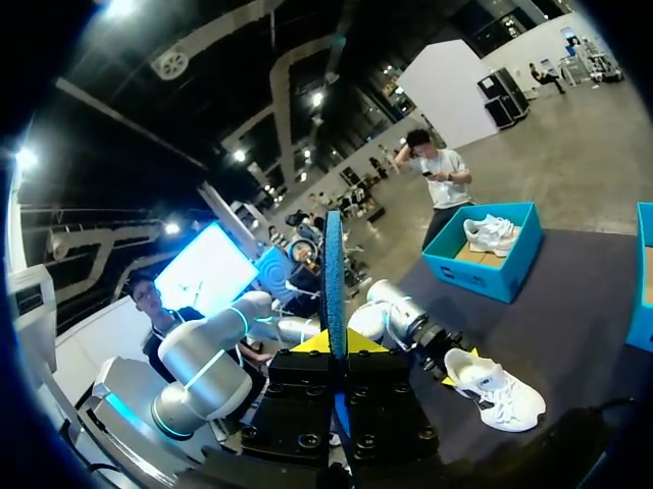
### Looking at this photo, what's the depth of the shoe at pixel (x=495, y=387)? Roughly is fine.
0.3m

### The point at (x=193, y=331) and the point at (x=393, y=250): which one is nearer to the camera?
The point at (x=193, y=331)

### Tell me how far into the scene the point at (x=498, y=178) sits, measured from the camera. Roughly is fine.
2.4m

### What distance separates the point at (x=324, y=89) from the camera? Roughly is fine.
5.4m

### Say how far the point at (x=370, y=158) is from the shoe at pixel (x=495, y=387). Roughly is fine.
7.3m

